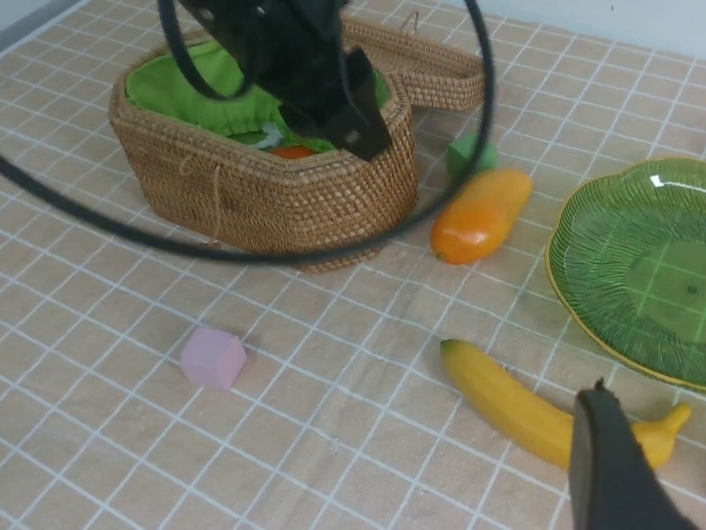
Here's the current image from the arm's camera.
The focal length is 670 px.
Estimate the camera's range to pixel column 566, row 59. No need to be exact. Reply in plain English.
80cm or so.

Not the pixel distance, the real one: how far is pixel column 566, row 59 from pixel column 6, row 504? No need to be exact. Reply in plain English.
Somewhere around 73cm.

What's the camera's distance to pixel column 524, row 322? No need to be exact. Reply in plain English.
Roughly 55cm.

In this picture, how far from the camera is pixel column 150, row 315? No need to be exact. Reply in plain English.
62cm.

From where the camera stands, is pixel column 351, row 135 or pixel column 63, row 300 closer? Reply in plain English.
Pixel column 351, row 135 is nearer.

